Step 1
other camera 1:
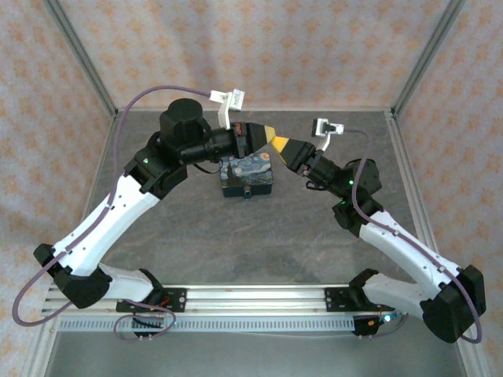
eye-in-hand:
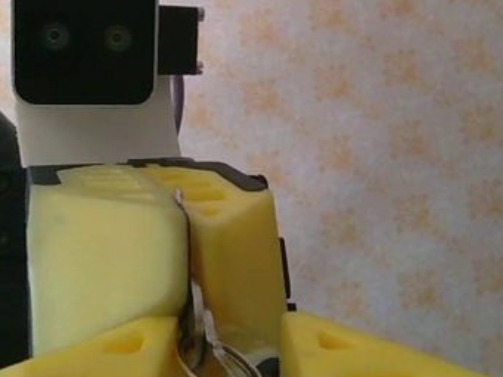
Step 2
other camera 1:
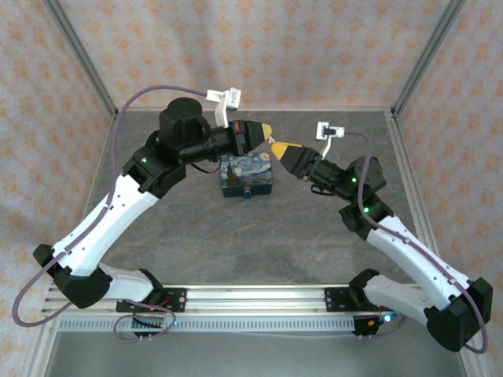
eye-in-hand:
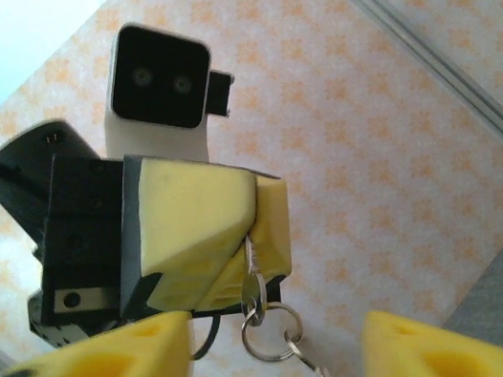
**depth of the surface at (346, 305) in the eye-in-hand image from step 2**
0.748 metres

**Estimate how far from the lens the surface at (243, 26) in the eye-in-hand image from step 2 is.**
0.776 metres

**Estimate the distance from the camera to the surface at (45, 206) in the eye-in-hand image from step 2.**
0.220 metres

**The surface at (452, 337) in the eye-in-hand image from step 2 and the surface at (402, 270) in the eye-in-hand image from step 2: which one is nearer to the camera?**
The surface at (452, 337) in the eye-in-hand image from step 2

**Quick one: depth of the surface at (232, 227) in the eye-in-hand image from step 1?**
0.103 metres

